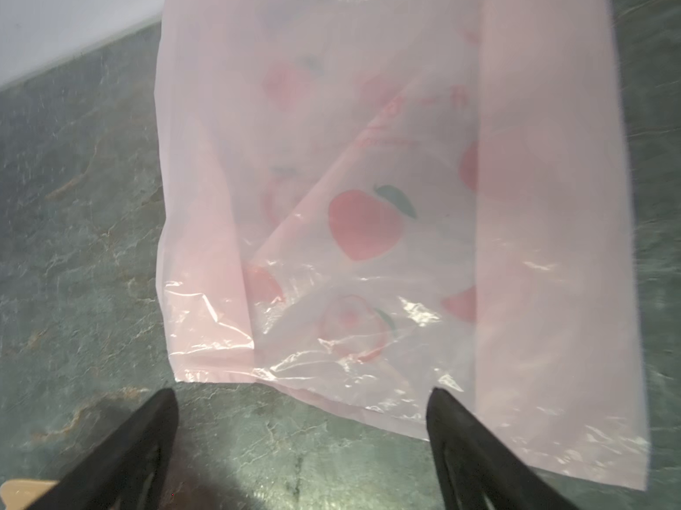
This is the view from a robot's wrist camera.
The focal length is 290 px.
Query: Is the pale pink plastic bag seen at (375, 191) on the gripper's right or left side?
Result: Right.
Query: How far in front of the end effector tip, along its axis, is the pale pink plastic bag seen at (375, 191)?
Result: Around 0.17 m.
